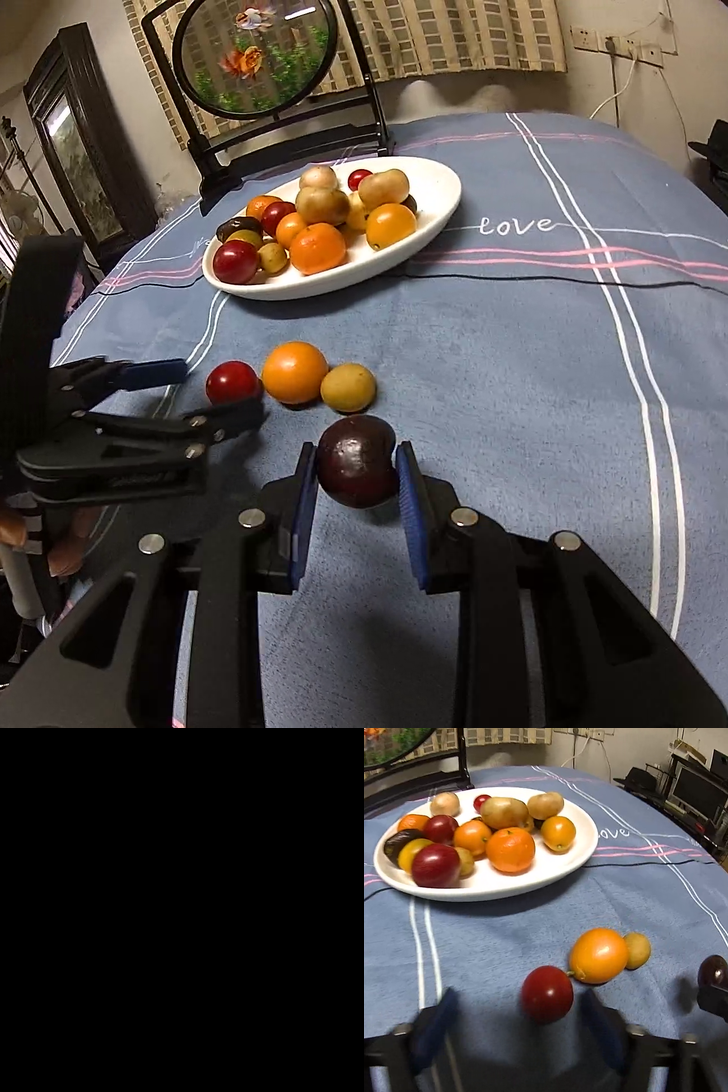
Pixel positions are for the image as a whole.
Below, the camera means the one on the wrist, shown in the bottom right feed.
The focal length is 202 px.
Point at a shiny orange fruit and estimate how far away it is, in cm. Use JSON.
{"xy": [598, 955], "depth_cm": 11.0}
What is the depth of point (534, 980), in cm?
10.5
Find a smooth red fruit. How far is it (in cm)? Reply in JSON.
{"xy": [547, 994], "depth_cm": 9.9}
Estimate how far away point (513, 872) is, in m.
0.179
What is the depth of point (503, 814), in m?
0.154
